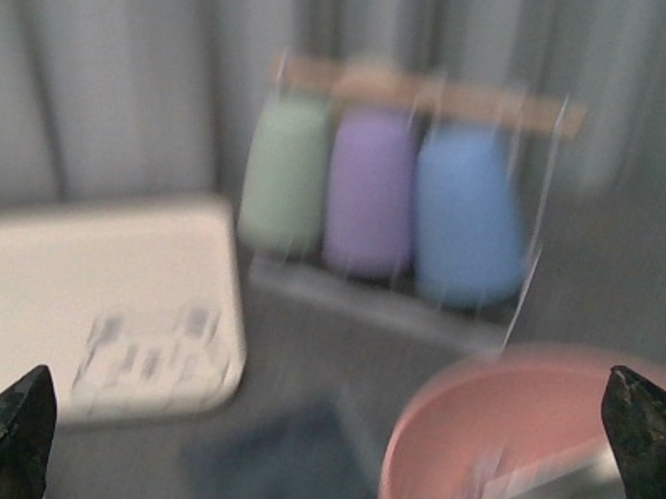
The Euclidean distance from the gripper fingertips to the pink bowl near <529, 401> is 33.1 centimeters.
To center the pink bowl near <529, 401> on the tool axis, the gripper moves 14.8 centimeters to the right and 20.9 centimeters down.
